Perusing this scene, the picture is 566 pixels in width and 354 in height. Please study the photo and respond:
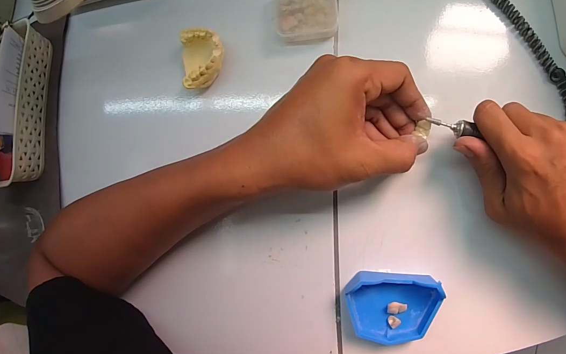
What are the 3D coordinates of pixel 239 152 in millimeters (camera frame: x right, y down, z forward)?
(-29, -15, 214)

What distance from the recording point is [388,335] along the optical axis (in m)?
0.259

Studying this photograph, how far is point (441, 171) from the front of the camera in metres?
0.254

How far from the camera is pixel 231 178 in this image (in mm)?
210

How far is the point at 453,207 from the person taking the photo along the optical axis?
249 millimetres

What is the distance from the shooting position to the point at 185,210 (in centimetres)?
22.1

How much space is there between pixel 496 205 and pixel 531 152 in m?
0.053

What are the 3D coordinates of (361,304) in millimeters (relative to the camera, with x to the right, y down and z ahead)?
(61, 111, 264)

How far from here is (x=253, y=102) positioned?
282 mm

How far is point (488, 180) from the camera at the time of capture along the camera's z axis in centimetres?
21.3

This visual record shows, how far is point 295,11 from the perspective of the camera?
0.877 feet

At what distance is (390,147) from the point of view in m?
0.211

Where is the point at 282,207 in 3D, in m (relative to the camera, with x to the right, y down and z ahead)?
(-0.001, 0.025, 0.278)
